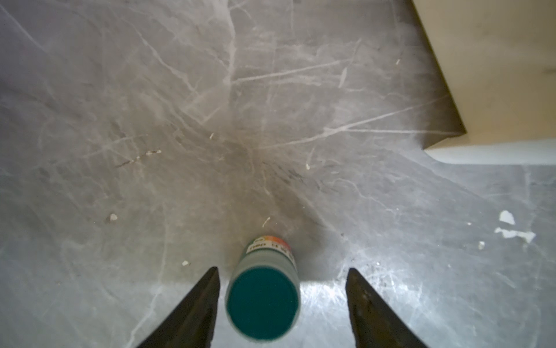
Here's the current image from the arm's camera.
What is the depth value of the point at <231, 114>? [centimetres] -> 11.5 centimeters
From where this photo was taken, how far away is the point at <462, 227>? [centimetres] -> 11.6 centimeters
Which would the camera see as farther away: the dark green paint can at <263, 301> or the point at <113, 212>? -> the point at <113, 212>
